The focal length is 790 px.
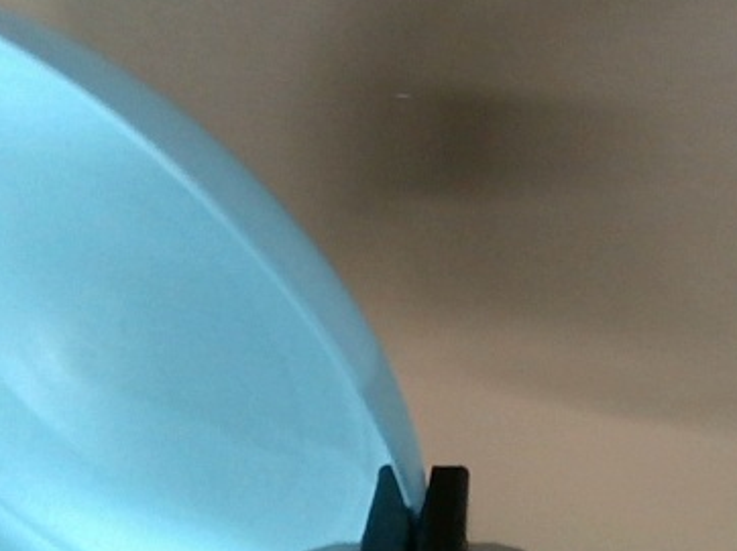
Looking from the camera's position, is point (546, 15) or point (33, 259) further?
point (546, 15)

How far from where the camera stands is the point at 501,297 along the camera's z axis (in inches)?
12.49

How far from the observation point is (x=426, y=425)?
1.250 ft

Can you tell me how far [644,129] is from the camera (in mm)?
251

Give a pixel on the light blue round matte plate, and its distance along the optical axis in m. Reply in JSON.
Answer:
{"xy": [66, 377], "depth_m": 0.204}

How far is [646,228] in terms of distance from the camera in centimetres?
27.2

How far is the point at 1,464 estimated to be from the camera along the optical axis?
216mm

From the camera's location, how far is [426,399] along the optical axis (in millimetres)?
370

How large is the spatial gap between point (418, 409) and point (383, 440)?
0.236m

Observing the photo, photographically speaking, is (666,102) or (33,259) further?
(666,102)

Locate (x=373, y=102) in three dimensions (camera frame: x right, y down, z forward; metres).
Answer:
(0.002, -0.063, 0.288)

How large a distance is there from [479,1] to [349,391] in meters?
0.145

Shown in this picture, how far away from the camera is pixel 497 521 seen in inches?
15.90

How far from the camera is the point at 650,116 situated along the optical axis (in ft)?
0.811

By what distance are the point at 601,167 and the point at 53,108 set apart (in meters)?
0.177

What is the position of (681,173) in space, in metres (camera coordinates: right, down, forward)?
(0.106, -0.034, 0.255)

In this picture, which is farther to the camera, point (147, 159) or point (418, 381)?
point (418, 381)

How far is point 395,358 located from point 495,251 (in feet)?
0.272
